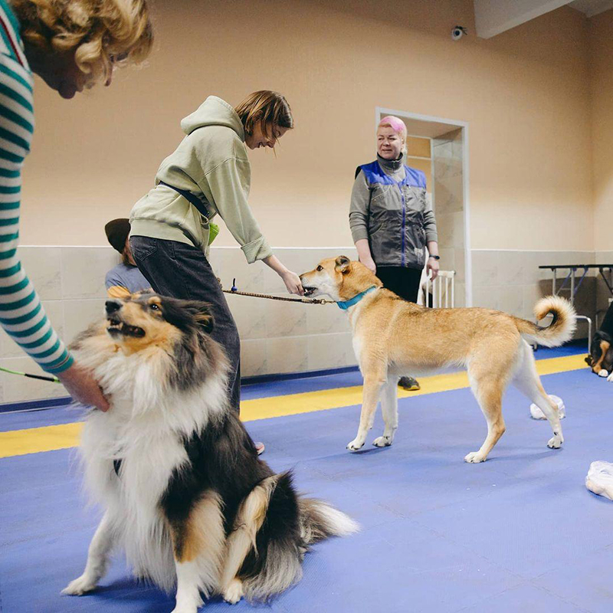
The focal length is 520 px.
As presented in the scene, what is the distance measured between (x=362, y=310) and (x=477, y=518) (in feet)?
4.25

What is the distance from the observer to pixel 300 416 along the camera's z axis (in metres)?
3.44

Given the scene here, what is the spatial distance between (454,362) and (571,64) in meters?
6.06

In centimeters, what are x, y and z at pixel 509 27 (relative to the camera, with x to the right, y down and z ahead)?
(220, -303, 569)

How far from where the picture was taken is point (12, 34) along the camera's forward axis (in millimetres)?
705

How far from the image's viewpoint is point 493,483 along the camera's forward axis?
2.21m

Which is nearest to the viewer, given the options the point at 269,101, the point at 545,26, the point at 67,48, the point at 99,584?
the point at 67,48

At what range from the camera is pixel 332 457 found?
2.61 meters

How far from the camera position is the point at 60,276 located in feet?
12.7

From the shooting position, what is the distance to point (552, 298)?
106 inches

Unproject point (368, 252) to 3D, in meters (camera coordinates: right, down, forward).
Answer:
(0.43, -0.38, 3.67)

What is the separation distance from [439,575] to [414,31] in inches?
216

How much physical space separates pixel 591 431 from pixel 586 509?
1158 mm

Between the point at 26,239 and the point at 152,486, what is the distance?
125 inches

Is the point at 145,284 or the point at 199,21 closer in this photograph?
the point at 145,284

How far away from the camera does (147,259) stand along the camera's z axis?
2.11m

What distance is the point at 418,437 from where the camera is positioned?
2912 millimetres

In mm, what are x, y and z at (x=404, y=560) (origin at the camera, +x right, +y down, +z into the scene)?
(298, 769, 1588)

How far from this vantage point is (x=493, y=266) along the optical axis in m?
6.11

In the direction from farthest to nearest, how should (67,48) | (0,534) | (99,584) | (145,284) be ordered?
(145,284), (0,534), (99,584), (67,48)

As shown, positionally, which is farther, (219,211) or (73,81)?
(219,211)

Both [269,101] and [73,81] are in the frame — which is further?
[269,101]

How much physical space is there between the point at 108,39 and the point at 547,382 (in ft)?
13.9
